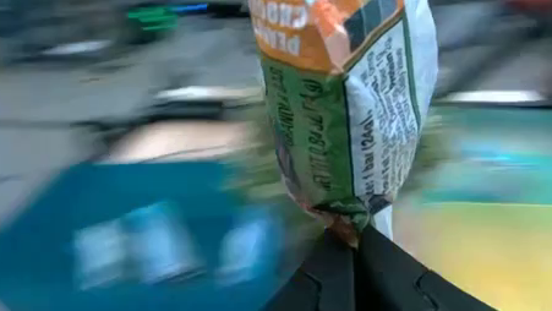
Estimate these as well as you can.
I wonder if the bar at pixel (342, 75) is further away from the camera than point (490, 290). No.
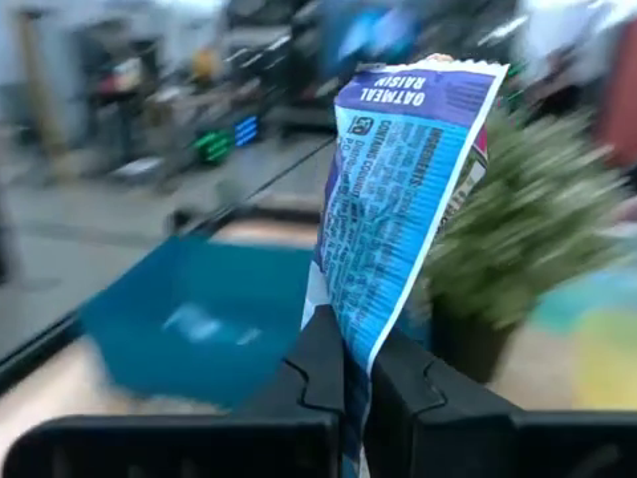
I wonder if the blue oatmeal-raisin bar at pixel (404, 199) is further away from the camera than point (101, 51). No.
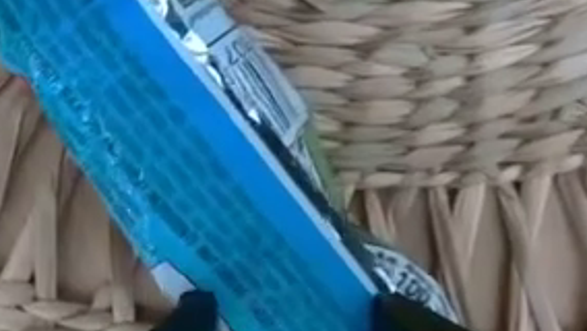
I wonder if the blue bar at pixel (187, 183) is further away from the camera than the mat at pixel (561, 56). No.
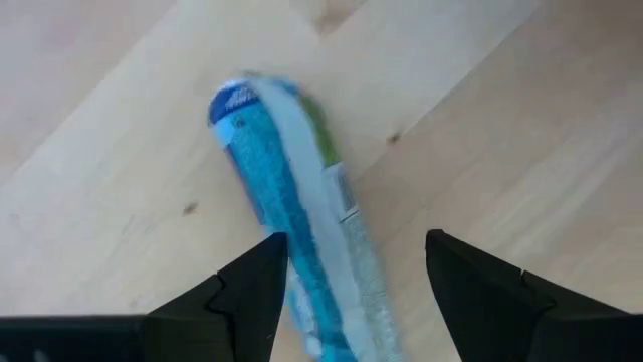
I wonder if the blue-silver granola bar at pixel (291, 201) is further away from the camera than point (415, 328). No.
